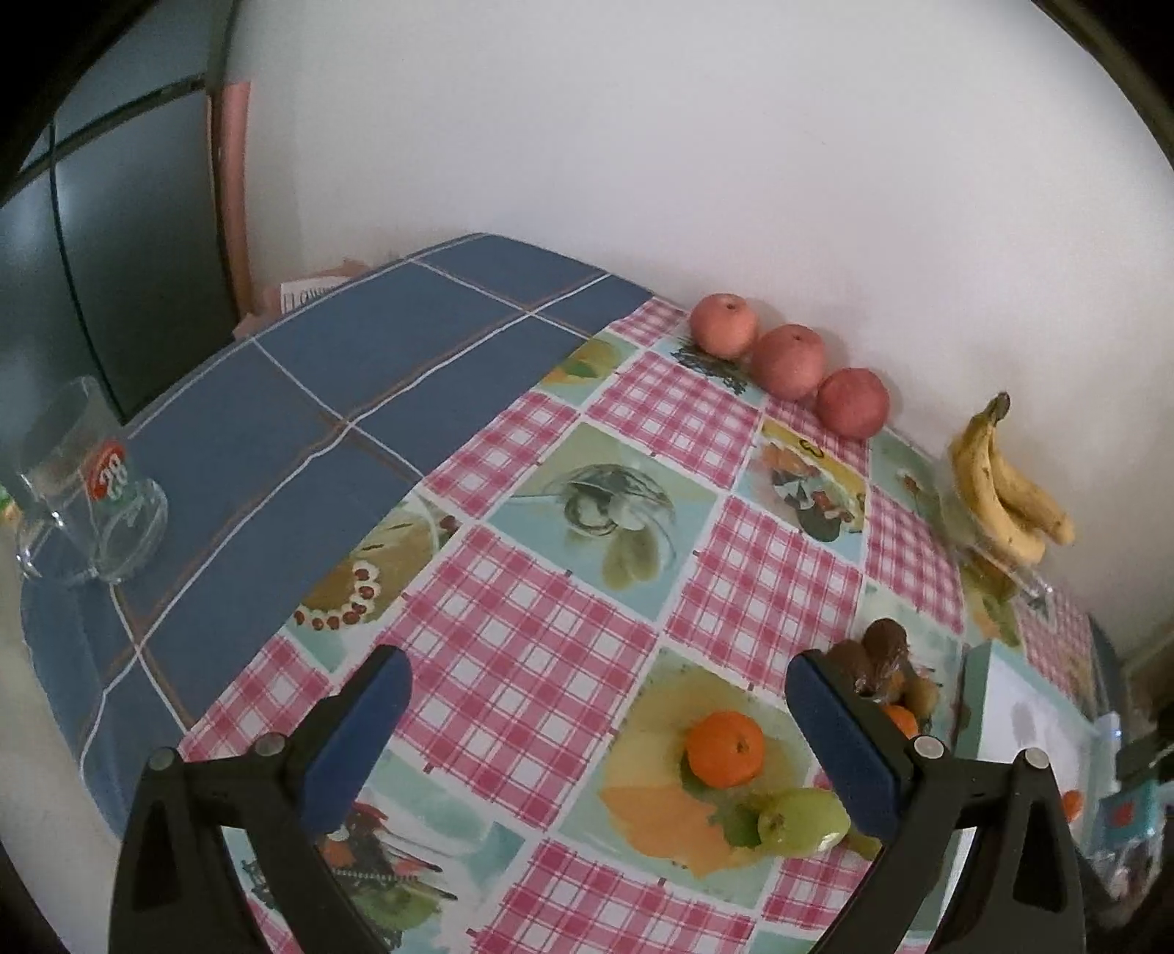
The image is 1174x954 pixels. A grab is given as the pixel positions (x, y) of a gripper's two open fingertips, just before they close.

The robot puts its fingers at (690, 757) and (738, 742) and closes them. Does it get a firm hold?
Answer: No

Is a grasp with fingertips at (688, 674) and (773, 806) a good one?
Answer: Yes

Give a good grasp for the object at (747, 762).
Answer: [[699, 697], [730, 807]]

